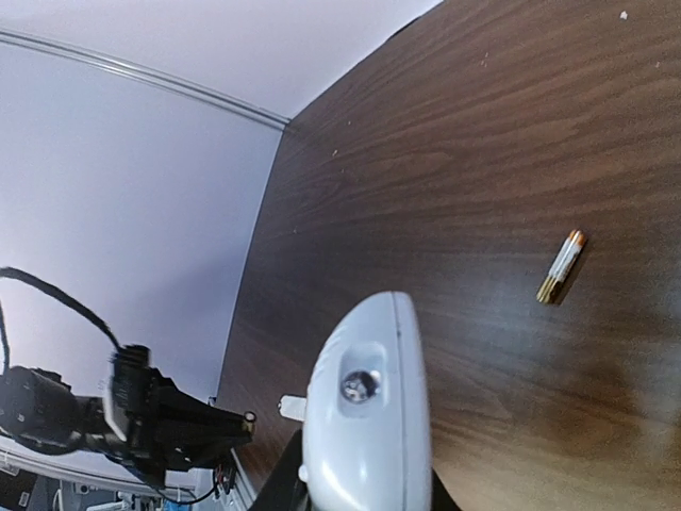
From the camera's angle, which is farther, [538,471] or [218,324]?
[218,324]

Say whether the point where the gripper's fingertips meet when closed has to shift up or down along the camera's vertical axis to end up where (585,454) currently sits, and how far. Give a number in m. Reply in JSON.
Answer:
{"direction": "down", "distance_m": 0.047}

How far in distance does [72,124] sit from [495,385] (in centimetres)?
94.8

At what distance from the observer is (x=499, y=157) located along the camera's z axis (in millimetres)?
243

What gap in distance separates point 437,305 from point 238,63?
654 millimetres

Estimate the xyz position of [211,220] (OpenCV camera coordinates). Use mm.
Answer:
(-314, -76, 803)

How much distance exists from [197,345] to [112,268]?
0.883ft

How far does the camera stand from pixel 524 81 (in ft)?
0.768

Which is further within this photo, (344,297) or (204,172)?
(204,172)

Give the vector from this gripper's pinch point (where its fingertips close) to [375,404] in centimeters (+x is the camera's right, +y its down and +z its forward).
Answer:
(0.3, -3.3, -4.3)

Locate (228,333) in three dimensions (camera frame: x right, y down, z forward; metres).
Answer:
(-0.281, 0.192, 0.822)

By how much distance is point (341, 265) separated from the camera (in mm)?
408

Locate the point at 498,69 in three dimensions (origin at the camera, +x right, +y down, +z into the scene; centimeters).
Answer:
(13.0, -15.6, 26.2)

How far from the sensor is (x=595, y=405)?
140 millimetres

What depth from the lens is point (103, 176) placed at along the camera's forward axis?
0.690 metres

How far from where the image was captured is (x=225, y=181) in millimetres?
817

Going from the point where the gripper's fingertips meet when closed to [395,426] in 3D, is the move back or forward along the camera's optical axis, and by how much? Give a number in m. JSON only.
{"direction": "back", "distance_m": 0.046}

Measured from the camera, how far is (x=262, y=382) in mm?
526

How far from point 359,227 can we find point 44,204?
2.440 ft

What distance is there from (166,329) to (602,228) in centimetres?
83.4

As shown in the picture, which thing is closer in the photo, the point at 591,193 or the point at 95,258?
the point at 591,193

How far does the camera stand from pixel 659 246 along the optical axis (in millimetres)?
131

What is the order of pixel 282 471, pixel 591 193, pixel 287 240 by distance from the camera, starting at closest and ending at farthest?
pixel 282 471 → pixel 591 193 → pixel 287 240

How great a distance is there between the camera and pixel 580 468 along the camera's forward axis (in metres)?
0.134

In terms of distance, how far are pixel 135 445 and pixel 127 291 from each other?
59.5 cm

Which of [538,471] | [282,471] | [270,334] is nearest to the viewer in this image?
[282,471]

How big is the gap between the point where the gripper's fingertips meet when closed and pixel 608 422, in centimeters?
13.6
